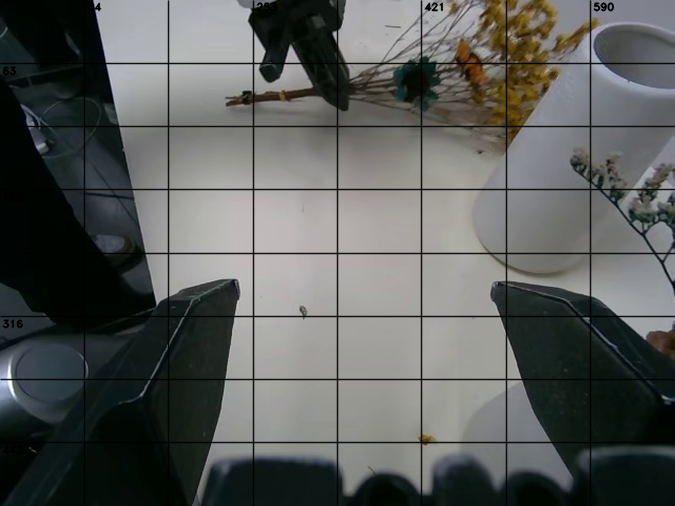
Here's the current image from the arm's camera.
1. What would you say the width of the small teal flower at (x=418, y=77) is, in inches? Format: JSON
{"result_in": 1.4}
